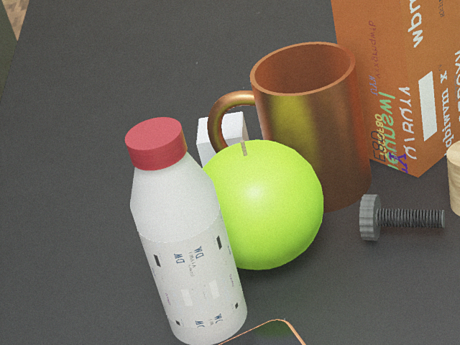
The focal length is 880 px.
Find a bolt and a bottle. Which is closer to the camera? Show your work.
Bolt: at (394, 218), depth ≈ 54.1 cm
Bottle: at (184, 235), depth ≈ 46.4 cm
Depths: 46.4 < 54.1
Closer to the camera: bottle
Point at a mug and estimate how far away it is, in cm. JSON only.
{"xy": [309, 115], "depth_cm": 54.3}
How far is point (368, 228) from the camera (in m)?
0.54
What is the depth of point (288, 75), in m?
0.60
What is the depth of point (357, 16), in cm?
55.6
